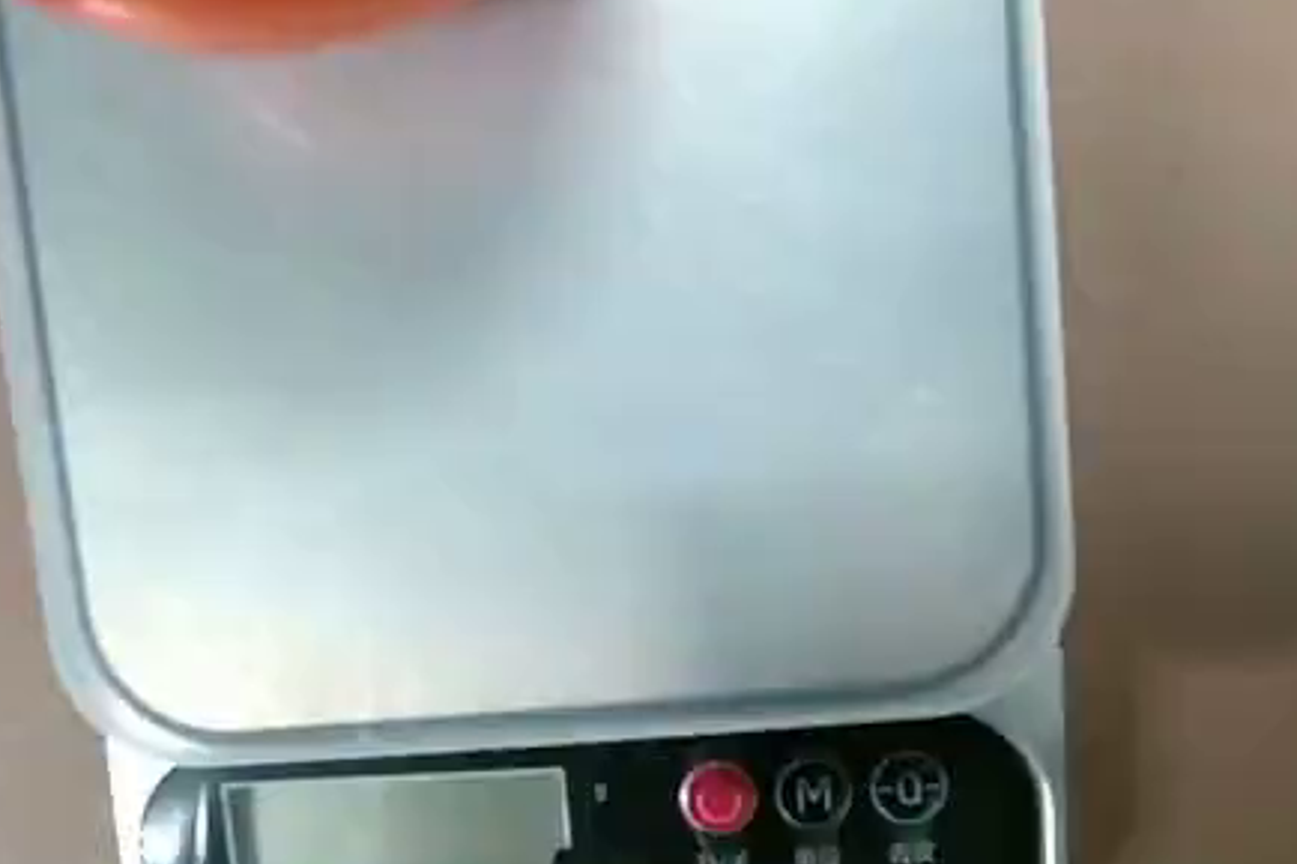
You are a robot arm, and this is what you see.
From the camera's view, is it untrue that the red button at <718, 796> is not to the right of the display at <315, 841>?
yes
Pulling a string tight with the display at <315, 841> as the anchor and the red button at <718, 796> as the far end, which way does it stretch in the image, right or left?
right
